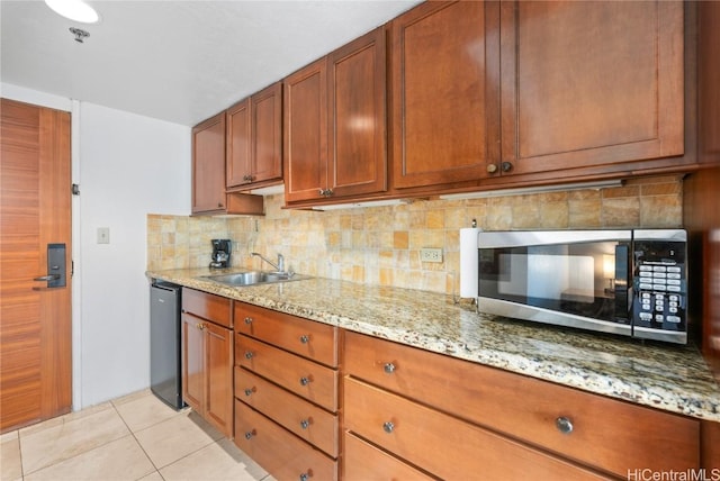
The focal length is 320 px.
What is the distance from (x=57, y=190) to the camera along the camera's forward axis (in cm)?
216

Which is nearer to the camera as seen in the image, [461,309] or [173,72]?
[461,309]

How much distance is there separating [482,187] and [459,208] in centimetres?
40

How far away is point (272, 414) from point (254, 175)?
1.43m

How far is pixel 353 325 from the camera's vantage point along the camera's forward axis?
115cm

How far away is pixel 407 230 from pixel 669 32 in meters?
1.18

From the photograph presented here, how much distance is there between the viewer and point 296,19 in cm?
139

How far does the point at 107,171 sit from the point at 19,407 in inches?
65.1

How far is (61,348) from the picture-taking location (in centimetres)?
217

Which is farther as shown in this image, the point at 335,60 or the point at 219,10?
the point at 335,60

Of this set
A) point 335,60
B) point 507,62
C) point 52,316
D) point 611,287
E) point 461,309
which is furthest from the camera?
point 52,316

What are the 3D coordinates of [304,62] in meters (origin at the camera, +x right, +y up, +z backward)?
(-0.30, 0.98, -1.73)

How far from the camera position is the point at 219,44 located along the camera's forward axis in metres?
1.57

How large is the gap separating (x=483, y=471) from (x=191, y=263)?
9.03ft

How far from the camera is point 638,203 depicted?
1127 mm

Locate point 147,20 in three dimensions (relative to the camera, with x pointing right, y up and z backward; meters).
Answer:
(-0.93, 0.97, -1.39)

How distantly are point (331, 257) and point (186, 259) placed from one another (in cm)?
151

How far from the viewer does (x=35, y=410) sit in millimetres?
2074

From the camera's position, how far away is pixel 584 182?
102 centimetres

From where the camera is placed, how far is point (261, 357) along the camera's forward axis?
1548 mm

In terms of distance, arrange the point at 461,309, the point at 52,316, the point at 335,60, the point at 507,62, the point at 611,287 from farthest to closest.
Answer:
the point at 52,316, the point at 335,60, the point at 461,309, the point at 507,62, the point at 611,287

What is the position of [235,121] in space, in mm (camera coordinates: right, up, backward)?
(-895, 854, -2275)

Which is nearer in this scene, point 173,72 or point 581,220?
point 581,220
